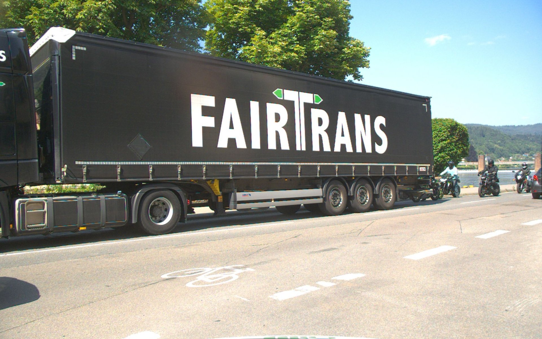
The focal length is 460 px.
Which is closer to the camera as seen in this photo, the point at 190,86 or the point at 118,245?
the point at 118,245

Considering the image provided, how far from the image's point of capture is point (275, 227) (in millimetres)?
10865

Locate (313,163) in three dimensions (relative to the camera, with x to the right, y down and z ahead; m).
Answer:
(1.11, -0.08, 13.34)

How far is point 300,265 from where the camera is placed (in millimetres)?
6919

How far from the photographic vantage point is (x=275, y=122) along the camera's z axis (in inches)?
490

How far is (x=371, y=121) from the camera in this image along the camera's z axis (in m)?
15.2

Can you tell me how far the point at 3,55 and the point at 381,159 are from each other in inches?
444

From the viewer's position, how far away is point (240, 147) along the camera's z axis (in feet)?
38.1

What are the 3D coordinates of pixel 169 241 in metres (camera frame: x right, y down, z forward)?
(-2.09, 1.40, 9.02)

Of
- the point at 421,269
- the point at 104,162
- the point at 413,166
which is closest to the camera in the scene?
the point at 421,269

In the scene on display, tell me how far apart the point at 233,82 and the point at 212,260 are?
5.40m

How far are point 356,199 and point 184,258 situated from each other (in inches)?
324

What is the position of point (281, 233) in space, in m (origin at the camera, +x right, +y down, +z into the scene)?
(0.12, 1.40, 10.03)

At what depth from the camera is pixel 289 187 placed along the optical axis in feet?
44.0

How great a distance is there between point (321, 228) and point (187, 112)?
4.04 m

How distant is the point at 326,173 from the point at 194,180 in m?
4.39

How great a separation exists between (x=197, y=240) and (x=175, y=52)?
13.7 ft

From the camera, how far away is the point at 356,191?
1467cm

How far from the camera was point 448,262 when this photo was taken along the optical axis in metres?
7.08

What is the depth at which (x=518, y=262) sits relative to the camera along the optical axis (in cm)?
713

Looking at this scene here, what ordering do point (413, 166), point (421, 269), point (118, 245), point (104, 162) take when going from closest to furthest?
1. point (421, 269)
2. point (118, 245)
3. point (104, 162)
4. point (413, 166)

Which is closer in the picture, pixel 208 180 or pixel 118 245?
pixel 118 245

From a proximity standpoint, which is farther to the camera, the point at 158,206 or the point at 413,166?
the point at 413,166
